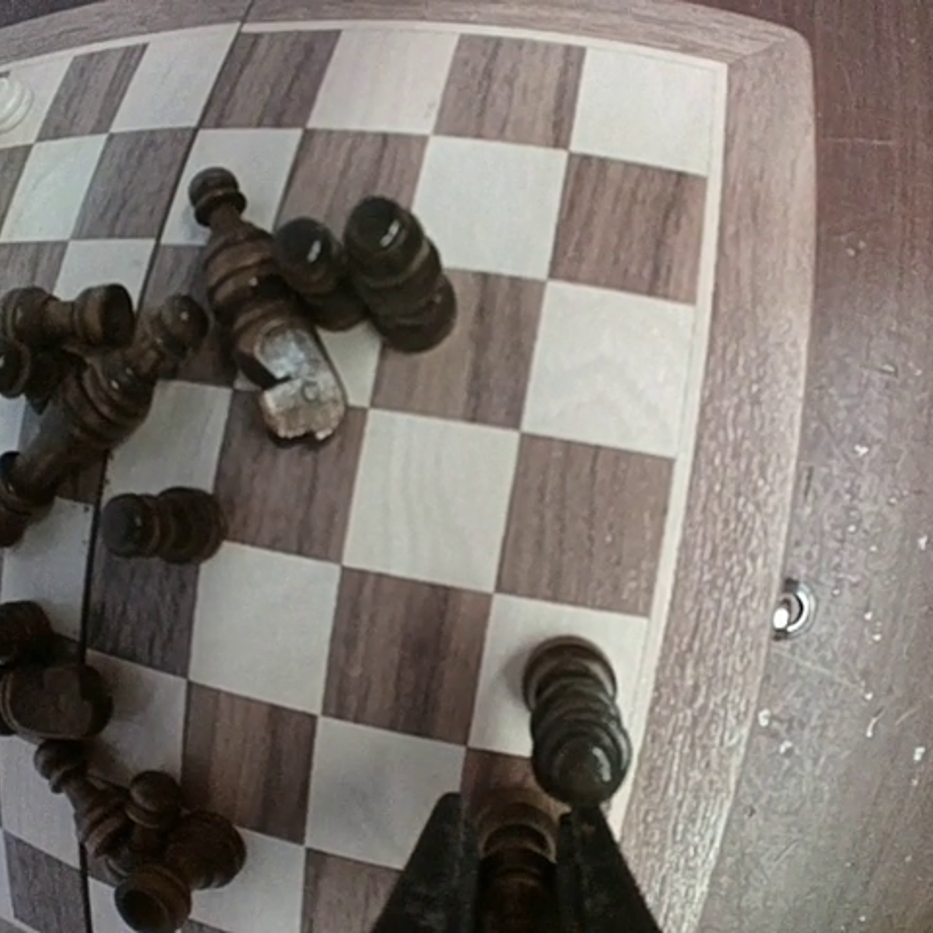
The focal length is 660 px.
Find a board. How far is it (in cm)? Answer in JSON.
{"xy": [496, 504], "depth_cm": 12.2}
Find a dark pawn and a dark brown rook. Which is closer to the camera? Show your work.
Dark pawn: pixel (401, 280), depth ~ 9.2 cm
Dark brown rook: pixel (98, 321), depth ~ 11.3 cm
Compare the depths: 9.2 < 11.3
Closer to the camera: dark pawn
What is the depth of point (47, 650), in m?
0.12
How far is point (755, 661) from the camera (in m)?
0.12
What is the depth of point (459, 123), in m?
0.13
